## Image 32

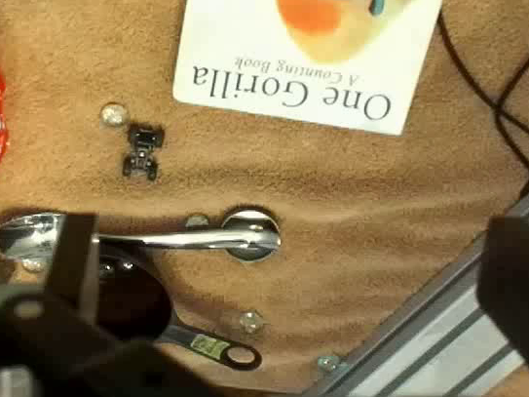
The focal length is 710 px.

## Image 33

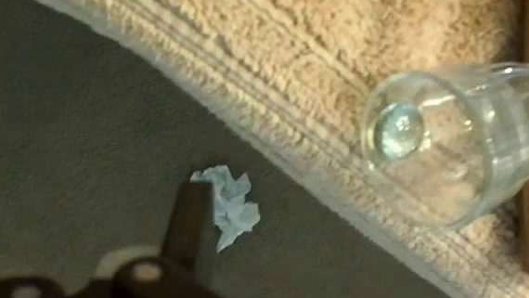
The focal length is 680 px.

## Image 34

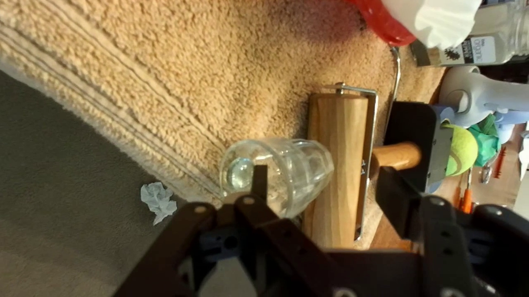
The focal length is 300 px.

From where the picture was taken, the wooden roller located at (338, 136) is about 19.8 centimetres away.
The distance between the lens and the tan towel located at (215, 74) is 16.6 centimetres.
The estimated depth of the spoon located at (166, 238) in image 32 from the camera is 52.0 centimetres.
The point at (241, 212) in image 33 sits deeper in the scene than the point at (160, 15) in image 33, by 87.7 centimetres.
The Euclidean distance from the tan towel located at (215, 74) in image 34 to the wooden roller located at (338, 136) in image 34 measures 8.8 centimetres.
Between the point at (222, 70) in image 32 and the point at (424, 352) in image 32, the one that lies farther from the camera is the point at (424, 352) in image 32.
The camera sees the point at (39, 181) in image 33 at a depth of 94.1 centimetres.
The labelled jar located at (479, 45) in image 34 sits 27.9 centimetres from the camera.
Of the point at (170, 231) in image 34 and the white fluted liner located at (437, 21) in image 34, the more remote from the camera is the white fluted liner located at (437, 21) in image 34.
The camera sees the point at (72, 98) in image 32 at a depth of 47.7 centimetres.
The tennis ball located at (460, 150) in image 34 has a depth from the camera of 34.6 centimetres.
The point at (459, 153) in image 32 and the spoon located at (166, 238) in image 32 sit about 21.6 centimetres from each other.
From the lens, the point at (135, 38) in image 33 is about 20.1 centimetres away.
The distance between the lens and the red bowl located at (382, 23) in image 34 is 18.7 centimetres.
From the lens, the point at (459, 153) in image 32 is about 53.1 centimetres away.
